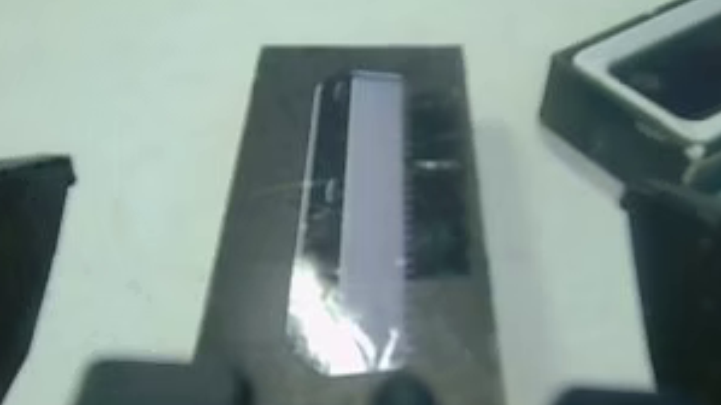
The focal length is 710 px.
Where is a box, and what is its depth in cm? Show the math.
Pixel: (353, 273)
Edges: (222, 235), (480, 238)
Size in pixels = sqrt((480 - 222)**2 + (238 - 235)**2) = 258 px
Physical size ~ 5.1 cm
Depth = focal length * physical size / size in pixels = 710 * 5.1 / 258 = 14.0 cm
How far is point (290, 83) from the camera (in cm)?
17.6
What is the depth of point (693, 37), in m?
0.193
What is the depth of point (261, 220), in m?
0.143
